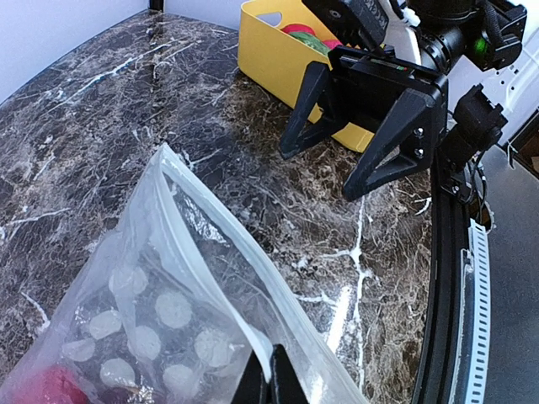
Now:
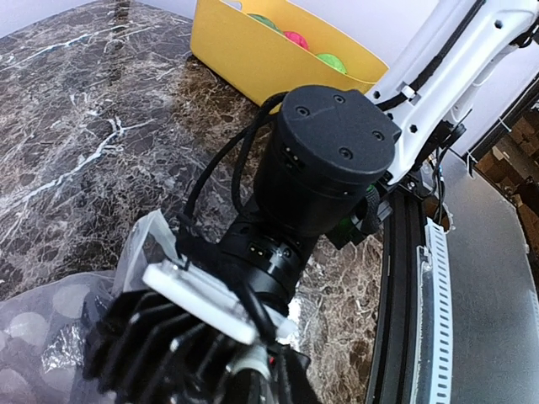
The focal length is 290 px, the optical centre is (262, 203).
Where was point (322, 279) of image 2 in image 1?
[380, 290]
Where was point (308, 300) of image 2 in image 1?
[369, 309]
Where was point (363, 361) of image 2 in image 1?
[413, 358]
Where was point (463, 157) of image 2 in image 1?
[504, 147]
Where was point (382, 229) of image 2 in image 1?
[430, 236]
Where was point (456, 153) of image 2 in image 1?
[497, 144]
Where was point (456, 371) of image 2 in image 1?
[491, 363]
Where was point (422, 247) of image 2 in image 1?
[465, 250]
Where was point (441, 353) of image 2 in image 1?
[479, 348]
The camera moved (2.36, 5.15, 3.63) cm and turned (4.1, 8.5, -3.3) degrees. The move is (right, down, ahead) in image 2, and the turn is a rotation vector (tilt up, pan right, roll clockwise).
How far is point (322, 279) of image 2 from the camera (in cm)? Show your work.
In image 1: (380, 290)
Lens distortion: too large to triangulate
Depth ~ 26.6 cm
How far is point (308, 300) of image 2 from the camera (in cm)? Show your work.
In image 1: (369, 309)
Lens distortion: too large to triangulate
Depth ~ 24.8 cm
